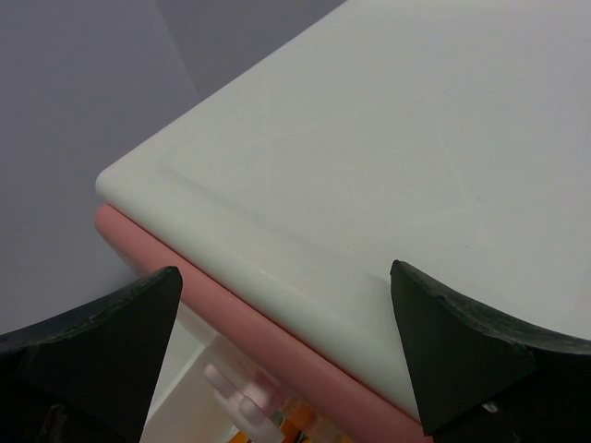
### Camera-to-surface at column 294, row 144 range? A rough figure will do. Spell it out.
Two hundred thirty-nine millimetres.

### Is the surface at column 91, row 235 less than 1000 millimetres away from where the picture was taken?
Yes.

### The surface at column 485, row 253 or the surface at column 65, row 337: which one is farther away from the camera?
The surface at column 485, row 253.

